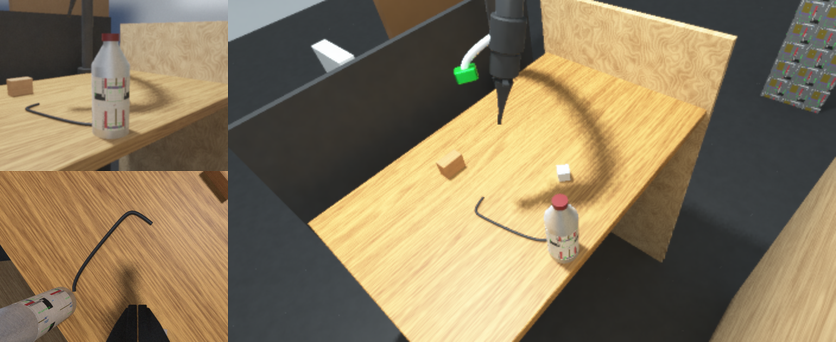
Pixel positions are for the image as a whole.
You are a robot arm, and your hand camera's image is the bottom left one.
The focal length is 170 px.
<question>What is the lateral distance, with direction, from the gripper tips to the bottle? A rough figure will do.</question>
<answer>Left: 15 cm</answer>
<question>How far in front of the tool tip does the bottle sit along the gripper's axis, ignoring sideways offset? A rough figure will do.</question>
<answer>11 cm</answer>
